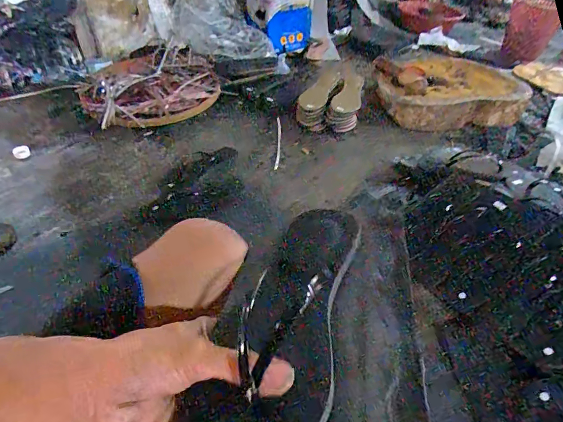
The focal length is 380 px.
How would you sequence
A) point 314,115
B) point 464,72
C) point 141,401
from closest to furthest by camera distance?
point 141,401, point 314,115, point 464,72

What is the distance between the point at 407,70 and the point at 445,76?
0.14 m

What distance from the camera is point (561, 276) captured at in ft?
2.28

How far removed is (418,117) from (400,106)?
3.00 inches

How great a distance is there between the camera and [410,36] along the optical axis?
2.05 m

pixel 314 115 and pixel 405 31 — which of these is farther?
pixel 405 31

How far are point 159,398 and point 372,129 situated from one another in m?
1.26

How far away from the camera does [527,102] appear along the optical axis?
4.441 ft

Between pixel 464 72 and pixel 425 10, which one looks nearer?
pixel 464 72

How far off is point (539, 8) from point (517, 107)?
106.1 cm

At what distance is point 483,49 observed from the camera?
201.7 cm

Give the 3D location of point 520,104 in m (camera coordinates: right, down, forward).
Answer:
(0.830, -0.370, 1.334)

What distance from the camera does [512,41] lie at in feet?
6.62

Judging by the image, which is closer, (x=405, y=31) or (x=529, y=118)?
(x=529, y=118)

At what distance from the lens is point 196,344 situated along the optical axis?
0.27 meters

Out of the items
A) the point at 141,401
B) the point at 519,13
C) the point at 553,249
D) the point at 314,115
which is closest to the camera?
the point at 141,401

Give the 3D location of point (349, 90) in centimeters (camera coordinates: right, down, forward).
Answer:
(22.1, -39.0, 124.6)

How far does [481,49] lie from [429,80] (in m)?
0.85

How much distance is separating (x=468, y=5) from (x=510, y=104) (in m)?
0.98

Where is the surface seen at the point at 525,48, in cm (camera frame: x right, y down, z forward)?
(129.6, -86.5, 204.5)

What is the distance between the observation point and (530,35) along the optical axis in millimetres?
1996

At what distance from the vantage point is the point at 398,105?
1.33m

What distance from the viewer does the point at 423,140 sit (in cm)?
136.4
